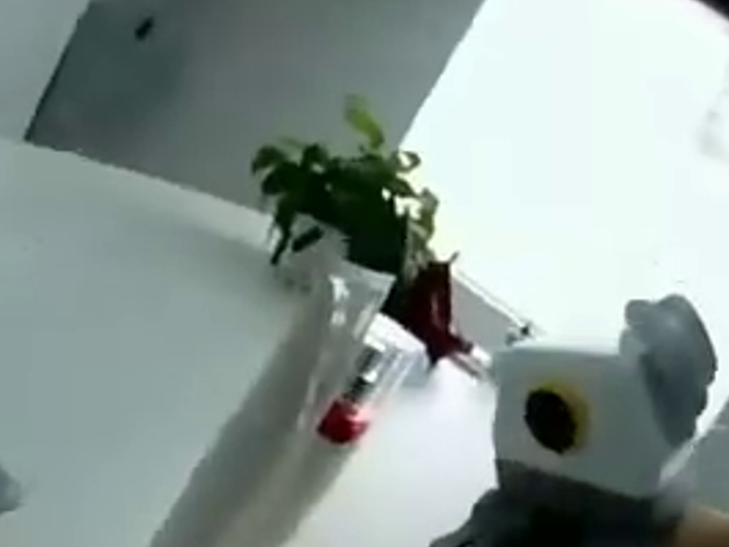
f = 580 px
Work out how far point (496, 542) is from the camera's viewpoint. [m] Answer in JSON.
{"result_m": 0.199}

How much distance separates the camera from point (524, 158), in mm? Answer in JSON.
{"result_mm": 2494}

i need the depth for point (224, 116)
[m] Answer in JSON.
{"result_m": 2.905}

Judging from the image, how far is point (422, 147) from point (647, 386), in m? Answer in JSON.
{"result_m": 2.528}

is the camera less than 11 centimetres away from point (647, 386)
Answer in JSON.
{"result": false}

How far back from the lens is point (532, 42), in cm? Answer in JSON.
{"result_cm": 250.7}

